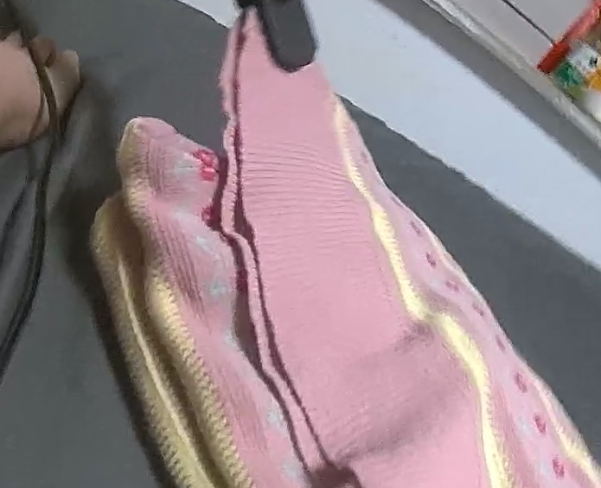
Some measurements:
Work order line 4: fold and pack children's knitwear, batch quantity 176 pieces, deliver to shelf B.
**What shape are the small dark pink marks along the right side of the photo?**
They are small, roughly round dots.

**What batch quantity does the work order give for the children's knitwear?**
176 pieces

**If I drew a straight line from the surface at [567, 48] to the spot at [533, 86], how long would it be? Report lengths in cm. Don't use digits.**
Fifty-nine centimetres.

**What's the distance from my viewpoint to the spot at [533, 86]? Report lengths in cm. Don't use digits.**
Sixty-nine centimetres.

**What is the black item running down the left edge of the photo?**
A cord or cable

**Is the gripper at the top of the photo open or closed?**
It looks closed

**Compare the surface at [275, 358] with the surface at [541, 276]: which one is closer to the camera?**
The surface at [275, 358].

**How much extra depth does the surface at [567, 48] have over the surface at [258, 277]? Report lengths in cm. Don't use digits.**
Ninety-seven centimetres.

